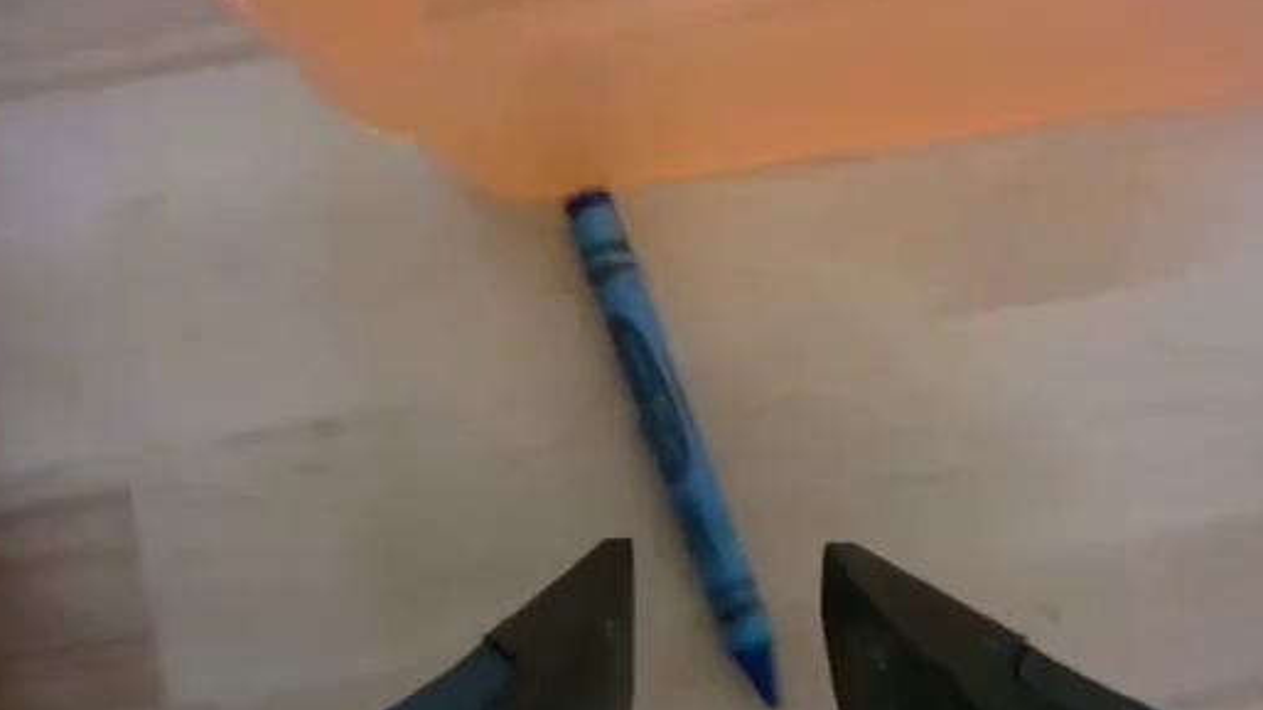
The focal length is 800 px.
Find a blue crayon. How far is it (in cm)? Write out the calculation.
Pixel: (600, 241)
Endpoints: (583, 192), (772, 707)
Span in the image = sqrt((772 - 583)**2 + (707 - 192)**2) = 549 px
True span ~ 9.5 cm
Distance from the camera = focal length * true span / span in the image = 800 * 9.5 / 549 = 13.8 cm
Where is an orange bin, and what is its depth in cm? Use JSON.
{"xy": [568, 87], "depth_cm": 13.8}
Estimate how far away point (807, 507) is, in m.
0.14
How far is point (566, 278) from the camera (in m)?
0.14
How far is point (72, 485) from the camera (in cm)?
13.5
